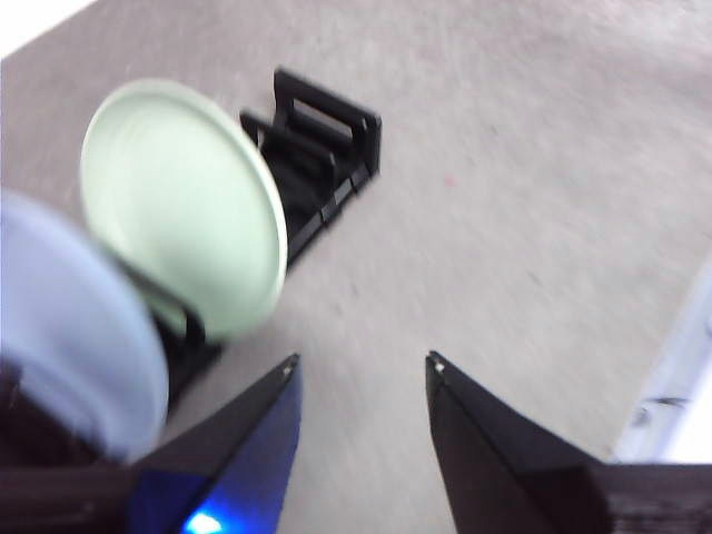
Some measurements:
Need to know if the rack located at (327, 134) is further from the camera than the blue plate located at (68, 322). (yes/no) yes
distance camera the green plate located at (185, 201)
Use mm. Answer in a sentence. From the viewpoint of this photo, the green plate located at (185, 201) is 399 millimetres away.
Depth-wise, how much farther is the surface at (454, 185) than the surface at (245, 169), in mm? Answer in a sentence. Compared with the surface at (245, 169), the surface at (454, 185) is farther from the lens by 150 millimetres.
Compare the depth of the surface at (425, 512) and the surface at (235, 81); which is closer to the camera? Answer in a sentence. Between the surface at (425, 512) and the surface at (235, 81), the one closer to the camera is the surface at (425, 512).
